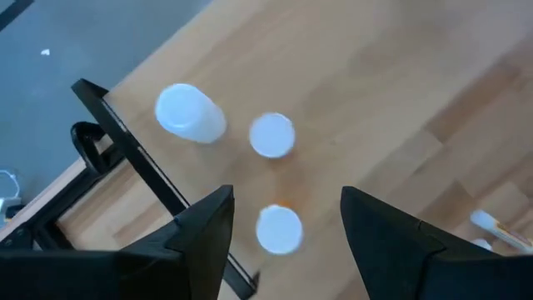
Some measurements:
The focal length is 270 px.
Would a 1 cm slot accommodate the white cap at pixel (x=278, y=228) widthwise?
No
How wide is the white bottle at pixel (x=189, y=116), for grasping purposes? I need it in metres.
0.031 m
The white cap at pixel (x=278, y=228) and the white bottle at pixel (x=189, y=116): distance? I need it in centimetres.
8.5 cm
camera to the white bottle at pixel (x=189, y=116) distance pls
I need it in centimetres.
16.3 cm
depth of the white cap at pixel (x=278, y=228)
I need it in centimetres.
15.3 cm
